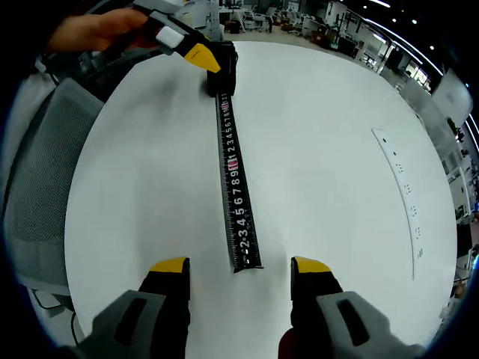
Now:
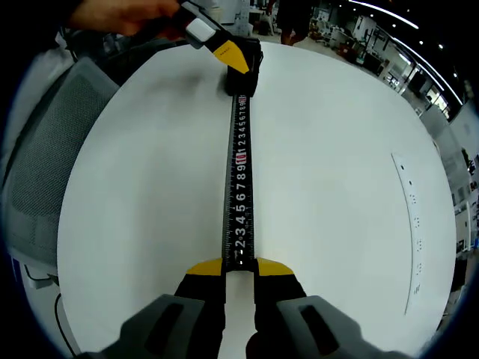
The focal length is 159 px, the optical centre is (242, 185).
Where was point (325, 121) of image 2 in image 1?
[307, 112]
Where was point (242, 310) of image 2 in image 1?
[254, 302]
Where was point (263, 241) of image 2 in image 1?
[264, 233]
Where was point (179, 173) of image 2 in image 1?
[174, 181]
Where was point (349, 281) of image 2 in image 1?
[352, 260]
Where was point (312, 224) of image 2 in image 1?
[307, 210]
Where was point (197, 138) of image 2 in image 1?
[186, 145]
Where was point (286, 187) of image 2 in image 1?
[277, 179]
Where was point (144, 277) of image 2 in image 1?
hidden
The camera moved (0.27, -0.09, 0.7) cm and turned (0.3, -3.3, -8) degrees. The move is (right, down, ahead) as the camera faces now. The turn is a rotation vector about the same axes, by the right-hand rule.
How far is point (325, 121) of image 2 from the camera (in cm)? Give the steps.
Match in image 1: (307, 112)
Lens distortion: too large to triangulate
Depth: about 19.9 cm
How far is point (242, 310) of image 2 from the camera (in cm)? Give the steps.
Match in image 1: (254, 302)
Lens distortion: too large to triangulate
Depth: about 10.8 cm
